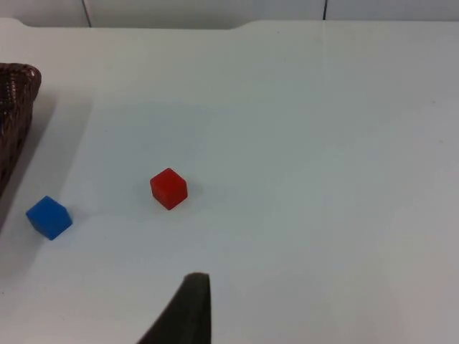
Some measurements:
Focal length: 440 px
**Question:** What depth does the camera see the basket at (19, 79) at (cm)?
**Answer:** 54.3 cm from the camera.

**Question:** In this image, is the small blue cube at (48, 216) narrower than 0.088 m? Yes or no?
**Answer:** Yes.

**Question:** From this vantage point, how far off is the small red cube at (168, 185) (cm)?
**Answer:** It's 47.0 cm away.

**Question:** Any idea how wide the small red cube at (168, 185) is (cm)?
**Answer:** I'd estimate 3.9 cm.

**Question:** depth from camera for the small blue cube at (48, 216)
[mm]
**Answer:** That's 451 mm.

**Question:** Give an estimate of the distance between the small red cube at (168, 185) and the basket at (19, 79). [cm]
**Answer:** About 24.3 cm, straight-line.

